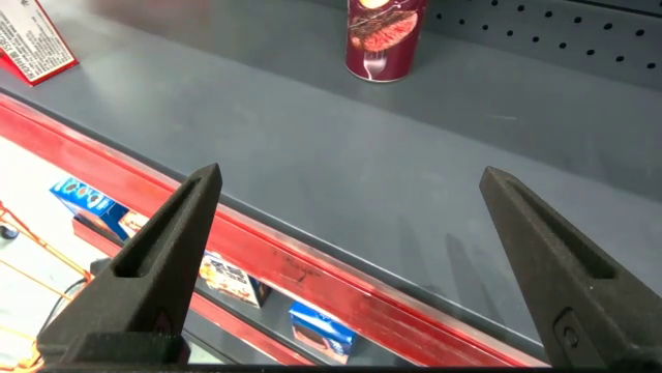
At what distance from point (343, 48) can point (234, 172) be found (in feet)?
0.606

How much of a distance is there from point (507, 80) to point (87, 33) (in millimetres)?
425

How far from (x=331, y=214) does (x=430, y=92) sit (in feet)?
0.520

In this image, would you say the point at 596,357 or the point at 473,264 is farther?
the point at 473,264

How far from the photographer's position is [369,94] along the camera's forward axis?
0.301 m

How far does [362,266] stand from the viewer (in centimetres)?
20.2

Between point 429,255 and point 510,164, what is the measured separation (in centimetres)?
10.7

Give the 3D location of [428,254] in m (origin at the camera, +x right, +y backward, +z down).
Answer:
(0.060, -0.207, 0.043)

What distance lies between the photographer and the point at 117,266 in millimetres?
77

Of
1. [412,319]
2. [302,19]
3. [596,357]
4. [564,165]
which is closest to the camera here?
[596,357]

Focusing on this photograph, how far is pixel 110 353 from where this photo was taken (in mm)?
57

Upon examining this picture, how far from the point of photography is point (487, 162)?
0.256 meters

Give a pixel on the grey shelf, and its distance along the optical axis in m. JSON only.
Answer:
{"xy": [434, 155], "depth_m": 0.258}

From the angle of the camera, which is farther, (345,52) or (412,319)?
(345,52)

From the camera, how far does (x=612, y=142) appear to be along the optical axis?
0.273 metres

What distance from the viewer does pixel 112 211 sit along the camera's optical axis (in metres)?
0.534

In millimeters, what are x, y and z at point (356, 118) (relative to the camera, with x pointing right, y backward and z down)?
(22, -281, -54)

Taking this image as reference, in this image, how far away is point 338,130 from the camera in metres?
0.273
